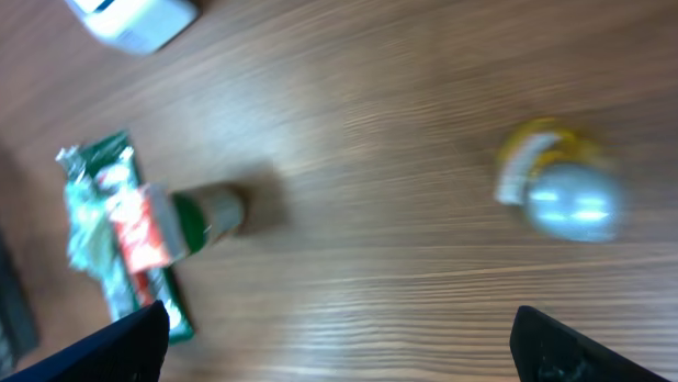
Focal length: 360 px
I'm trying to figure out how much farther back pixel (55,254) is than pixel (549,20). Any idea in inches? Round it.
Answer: About 12 inches further away.
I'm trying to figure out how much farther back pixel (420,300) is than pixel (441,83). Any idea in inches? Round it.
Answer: About 2 inches further away.
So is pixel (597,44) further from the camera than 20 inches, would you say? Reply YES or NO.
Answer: NO.
